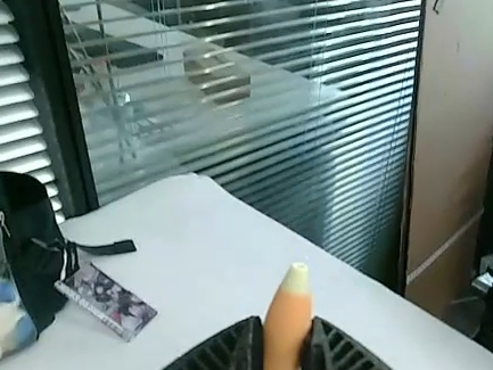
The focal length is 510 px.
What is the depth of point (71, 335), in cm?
53.5
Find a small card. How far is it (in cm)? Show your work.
Location: (89, 287)
Edges: (72, 275), (143, 327)
Apparent size = √((143 − 72)² + (327 − 275)²) = 88 px
True size ≈ 9.6 cm
Depth = focal length × true size ÷ apparent size = 510 × 9.6 ÷ 88 = 55.6 cm
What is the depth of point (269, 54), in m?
0.90
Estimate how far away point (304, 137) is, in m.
1.07
